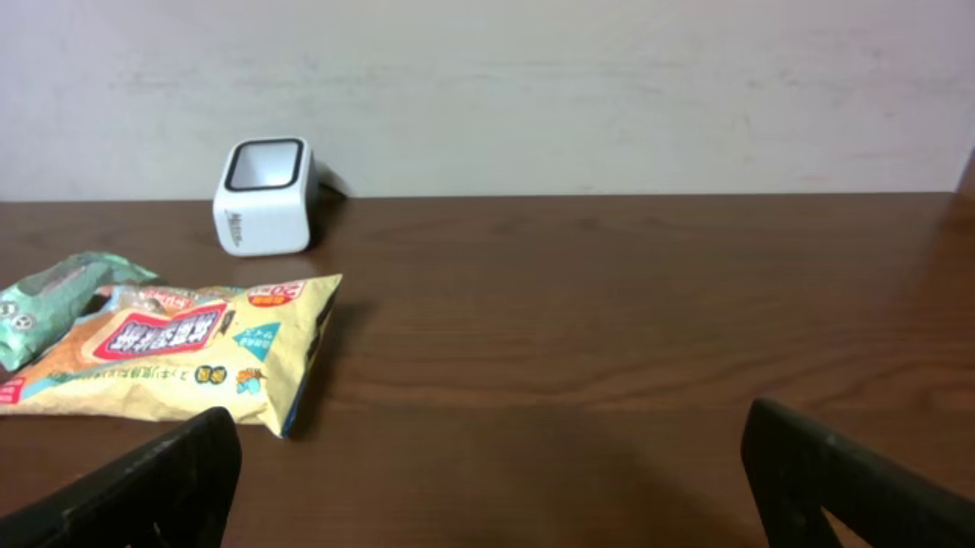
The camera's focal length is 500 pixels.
The gripper's remaining advance to be level with the green packet at x=41, y=303 is 0.246m.
Aligning the TCP with the yellow snack bag at x=180, y=350 requires a shift to the left.
From the hand's current position, the green packet at x=41, y=303 is to the left.
For the fingertips to be even with the yellow snack bag at x=180, y=350, the arm must advance 0.190m.
